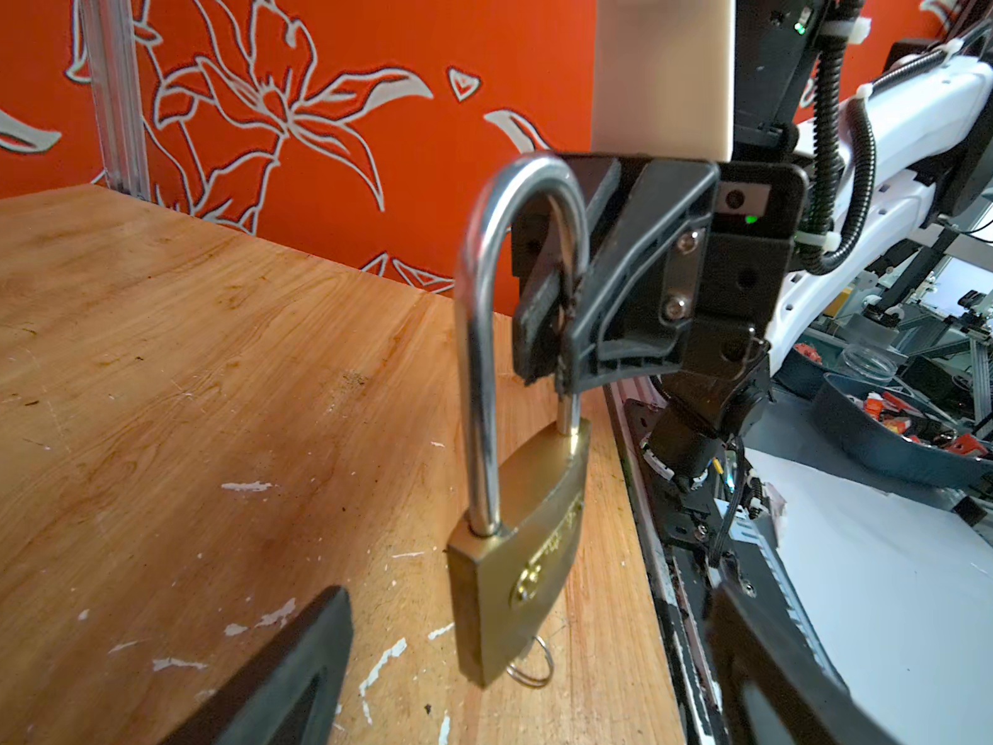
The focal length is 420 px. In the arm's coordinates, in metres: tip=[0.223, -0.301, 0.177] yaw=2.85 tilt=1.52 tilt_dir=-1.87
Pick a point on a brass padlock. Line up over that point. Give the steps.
Brass padlock: at (521, 562)
Going straight down, the gripper lands at: (518, 619)
Offset right in the image: about -0.002 m
Offset up in the image: about 0.006 m
Image right, in the arm's axes = (cos(yaw), sin(yaw)) = (cos(2.85), sin(2.85)) = (-0.958, 0.287)
Image up, in the arm's axes = (-sin(yaw), cos(yaw)) = (-0.287, -0.958)
Move = offset right * image right + offset up * image up = -0.002 * (-0.958, 0.287) + 0.006 * (-0.287, -0.958) = (0.000, -0.006) m
Goal = tip + move = (0.223, -0.301) + (0.000, -0.006) = (0.223, -0.307) m
Length of the move = sqrt(0.000^2 + (-0.006)^2) = 0.006 m
Lined up to begin with (within 0.02 m)? 0.006 < 0.02, so yes
